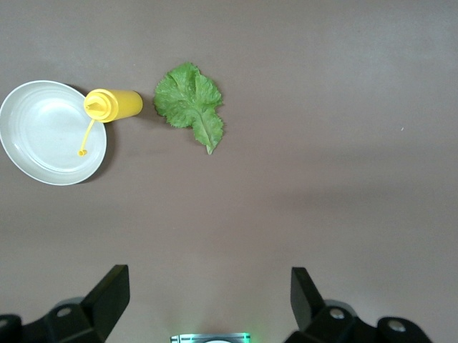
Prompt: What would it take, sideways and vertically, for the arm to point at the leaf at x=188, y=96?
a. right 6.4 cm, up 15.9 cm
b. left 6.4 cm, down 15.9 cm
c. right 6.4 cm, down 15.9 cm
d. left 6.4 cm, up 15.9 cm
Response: d

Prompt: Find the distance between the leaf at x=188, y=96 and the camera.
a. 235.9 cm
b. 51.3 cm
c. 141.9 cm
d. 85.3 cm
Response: b

